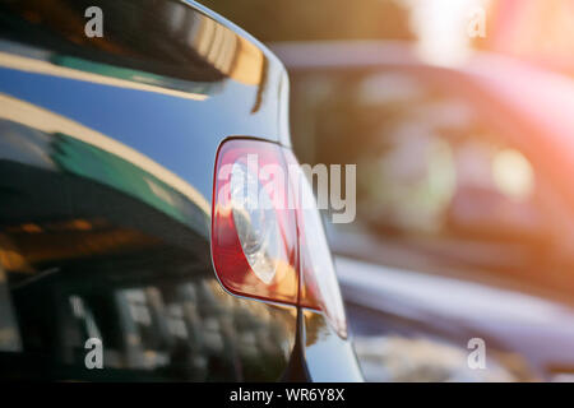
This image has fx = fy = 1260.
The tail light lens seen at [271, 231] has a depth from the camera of 146 cm.
